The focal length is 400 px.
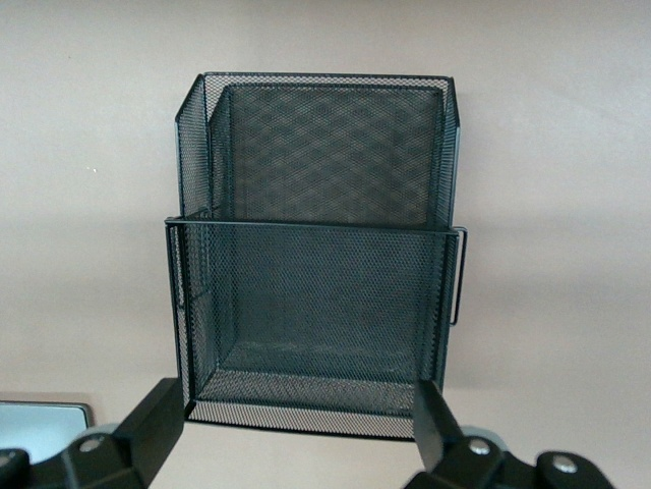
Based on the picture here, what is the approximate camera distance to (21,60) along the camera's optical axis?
470 mm

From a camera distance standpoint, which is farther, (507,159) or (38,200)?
(38,200)

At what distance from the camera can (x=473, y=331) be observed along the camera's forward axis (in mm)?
490

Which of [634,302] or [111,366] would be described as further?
[111,366]

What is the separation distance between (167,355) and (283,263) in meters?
0.217

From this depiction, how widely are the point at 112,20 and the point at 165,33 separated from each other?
0.064 meters

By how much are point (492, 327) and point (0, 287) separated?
664mm

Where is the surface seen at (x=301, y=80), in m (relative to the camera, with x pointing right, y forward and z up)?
(-0.027, 0.407, 0.171)

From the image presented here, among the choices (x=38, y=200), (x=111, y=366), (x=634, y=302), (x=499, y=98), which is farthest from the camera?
(x=111, y=366)

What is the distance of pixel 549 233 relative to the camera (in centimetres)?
45.5

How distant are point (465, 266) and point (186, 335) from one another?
32.2 centimetres

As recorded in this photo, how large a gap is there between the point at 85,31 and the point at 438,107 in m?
0.418

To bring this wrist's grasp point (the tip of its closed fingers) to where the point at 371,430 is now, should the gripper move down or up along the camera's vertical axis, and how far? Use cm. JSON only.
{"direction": "down", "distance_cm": 11.6}

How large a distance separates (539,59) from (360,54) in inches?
7.53

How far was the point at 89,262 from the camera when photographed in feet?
1.709

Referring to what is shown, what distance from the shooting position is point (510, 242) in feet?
1.515

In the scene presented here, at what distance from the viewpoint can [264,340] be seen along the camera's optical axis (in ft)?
1.686

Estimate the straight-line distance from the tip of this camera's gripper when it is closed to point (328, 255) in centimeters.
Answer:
31.9

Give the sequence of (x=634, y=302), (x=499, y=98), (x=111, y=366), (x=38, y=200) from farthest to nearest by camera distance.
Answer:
1. (x=111, y=366)
2. (x=38, y=200)
3. (x=634, y=302)
4. (x=499, y=98)

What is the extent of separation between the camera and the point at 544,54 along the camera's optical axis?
0.415 m

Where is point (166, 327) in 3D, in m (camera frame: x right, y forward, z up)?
(-0.219, 0.532, -0.110)

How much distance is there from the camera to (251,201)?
481 mm

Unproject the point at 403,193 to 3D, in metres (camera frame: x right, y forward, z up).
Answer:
(0.088, 0.461, 0.062)

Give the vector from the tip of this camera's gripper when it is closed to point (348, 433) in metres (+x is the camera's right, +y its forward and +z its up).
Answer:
(0.030, 0.207, -0.117)

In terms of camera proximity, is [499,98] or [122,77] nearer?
[499,98]

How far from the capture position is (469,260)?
47.1 centimetres

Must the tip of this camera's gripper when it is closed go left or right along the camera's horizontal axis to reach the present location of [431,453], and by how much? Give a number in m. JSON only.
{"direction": "right", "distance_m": 0.043}
